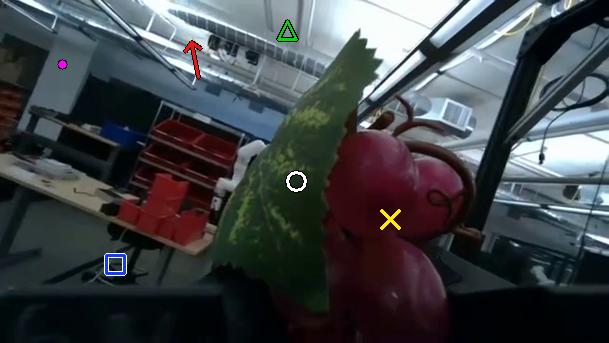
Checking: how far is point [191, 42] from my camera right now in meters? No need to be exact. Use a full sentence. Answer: In this image, the depth of point [191, 42] is roughly 3.9 m.
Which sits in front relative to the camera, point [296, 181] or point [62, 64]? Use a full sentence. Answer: Checking point [296, 181] against point [62, 64], the one with less depth is point [296, 181].
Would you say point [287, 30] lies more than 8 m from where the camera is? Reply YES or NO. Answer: NO
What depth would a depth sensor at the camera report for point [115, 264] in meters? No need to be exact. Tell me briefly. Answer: The image puts point [115, 264] at a depth of 2.4 m.
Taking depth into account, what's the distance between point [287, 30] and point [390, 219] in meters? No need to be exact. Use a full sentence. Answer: The real-world distance between point [287, 30] and point [390, 219] is approximately 3.7 m.
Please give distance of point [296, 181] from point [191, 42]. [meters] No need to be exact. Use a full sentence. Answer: Measured point to point, point [296, 181] and point [191, 42] are 4.4 m apart.
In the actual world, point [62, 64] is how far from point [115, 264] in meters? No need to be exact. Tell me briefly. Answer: Straight-line distance, point [62, 64] to point [115, 264]: 3.0 m.
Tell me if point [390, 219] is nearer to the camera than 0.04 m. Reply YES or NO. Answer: NO
